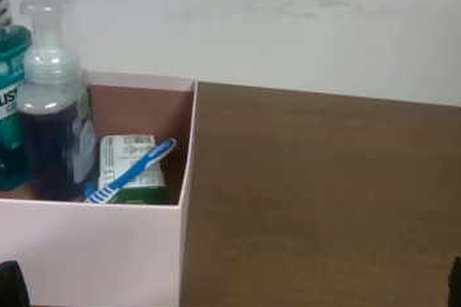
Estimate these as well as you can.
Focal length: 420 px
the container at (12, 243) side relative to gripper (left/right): left
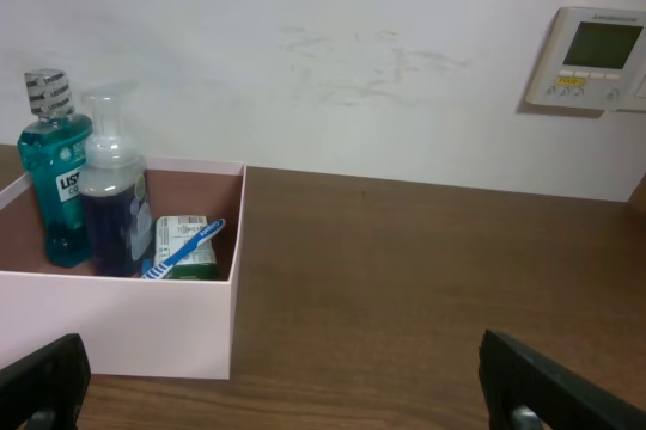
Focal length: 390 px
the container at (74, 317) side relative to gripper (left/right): left
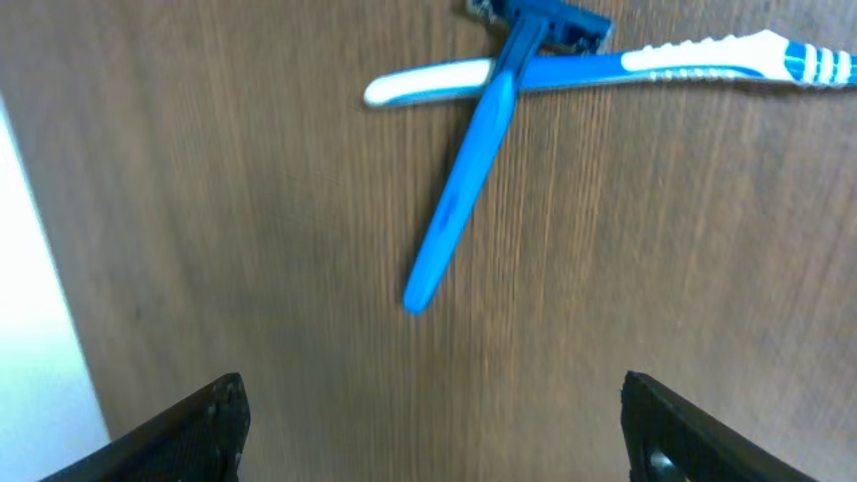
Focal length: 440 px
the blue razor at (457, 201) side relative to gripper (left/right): right
